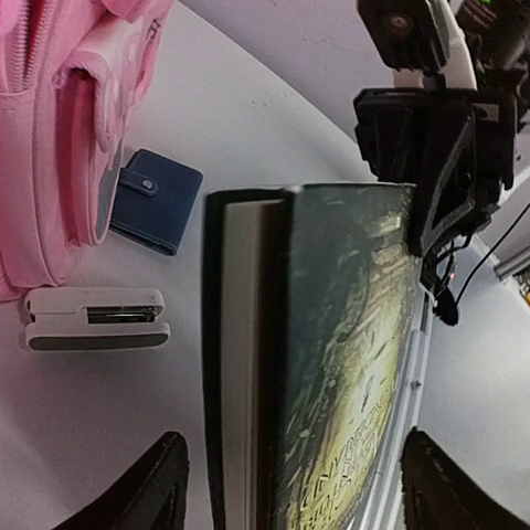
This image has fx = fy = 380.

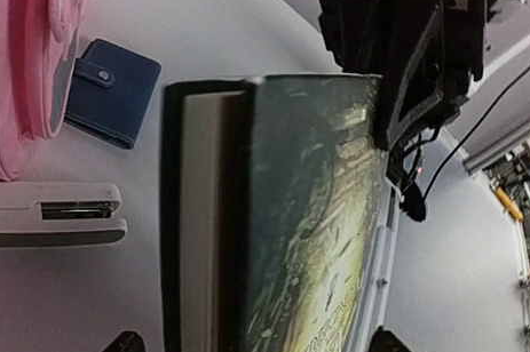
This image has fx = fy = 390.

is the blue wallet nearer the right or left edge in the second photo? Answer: left
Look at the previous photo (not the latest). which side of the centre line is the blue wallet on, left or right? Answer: left
